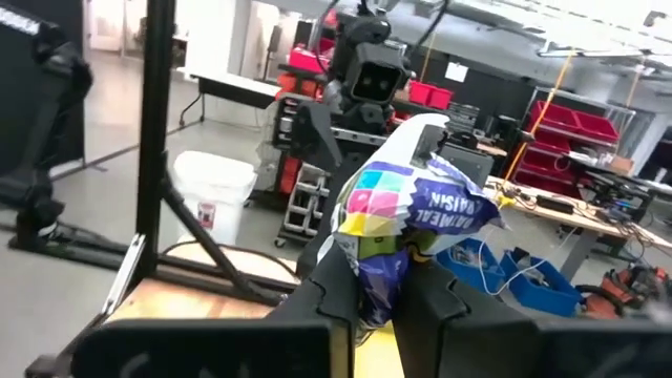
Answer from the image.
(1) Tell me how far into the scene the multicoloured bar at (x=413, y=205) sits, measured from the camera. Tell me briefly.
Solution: Looks like 0.08 m.
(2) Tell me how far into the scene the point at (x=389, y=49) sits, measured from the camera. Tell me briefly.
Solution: Looks like 0.35 m.
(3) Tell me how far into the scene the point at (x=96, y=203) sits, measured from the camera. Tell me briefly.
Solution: Looks like 2.54 m.
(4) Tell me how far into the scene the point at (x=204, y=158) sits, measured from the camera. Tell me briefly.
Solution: Looks like 2.15 m.
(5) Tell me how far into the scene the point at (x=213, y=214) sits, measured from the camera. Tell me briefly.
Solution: Looks like 2.06 m.
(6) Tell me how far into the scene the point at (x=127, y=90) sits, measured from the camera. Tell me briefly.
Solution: Looks like 4.69 m.
